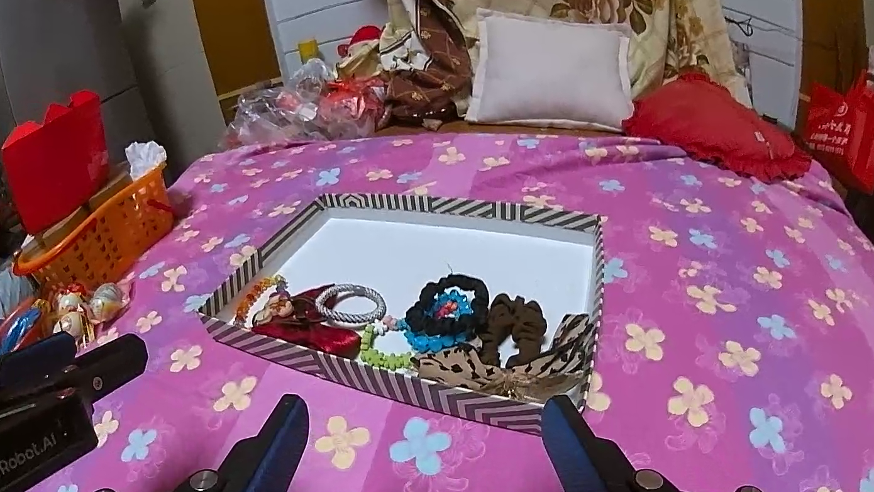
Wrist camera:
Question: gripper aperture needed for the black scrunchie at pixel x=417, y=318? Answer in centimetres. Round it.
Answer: 6cm

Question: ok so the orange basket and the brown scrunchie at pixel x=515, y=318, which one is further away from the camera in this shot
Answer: The orange basket

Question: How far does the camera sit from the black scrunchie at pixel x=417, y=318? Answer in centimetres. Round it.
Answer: 28cm

